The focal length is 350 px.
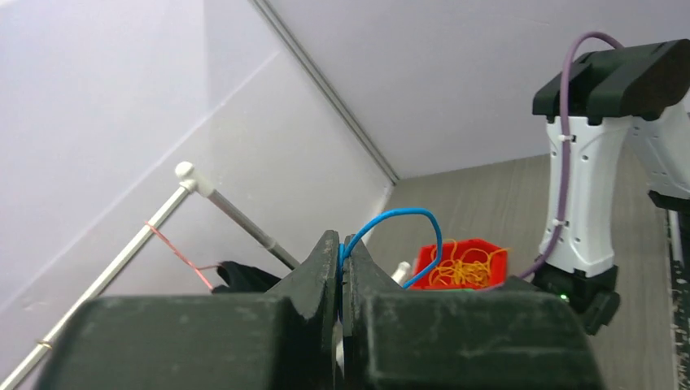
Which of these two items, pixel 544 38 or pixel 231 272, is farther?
pixel 544 38

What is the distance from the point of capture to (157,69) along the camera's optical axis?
77.4 centimetres

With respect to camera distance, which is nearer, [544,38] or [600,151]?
[600,151]

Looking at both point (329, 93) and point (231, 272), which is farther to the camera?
point (329, 93)

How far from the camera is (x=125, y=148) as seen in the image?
0.72 metres

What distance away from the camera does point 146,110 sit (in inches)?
29.55

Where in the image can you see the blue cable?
(407, 210)

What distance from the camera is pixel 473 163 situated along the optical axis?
41.21 inches

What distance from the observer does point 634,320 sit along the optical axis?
0.54 meters

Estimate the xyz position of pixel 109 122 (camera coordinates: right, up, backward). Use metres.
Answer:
(-0.475, 0.152, -0.703)

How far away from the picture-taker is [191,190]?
1.815ft

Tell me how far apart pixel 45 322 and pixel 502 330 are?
32.17 inches

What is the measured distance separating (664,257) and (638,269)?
0.04m

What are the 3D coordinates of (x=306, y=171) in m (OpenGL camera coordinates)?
(-0.110, 0.073, -1.010)

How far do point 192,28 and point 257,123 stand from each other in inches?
10.39

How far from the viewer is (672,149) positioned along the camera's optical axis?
41.3cm

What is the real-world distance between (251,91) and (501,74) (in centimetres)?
62.4

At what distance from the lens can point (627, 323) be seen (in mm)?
539
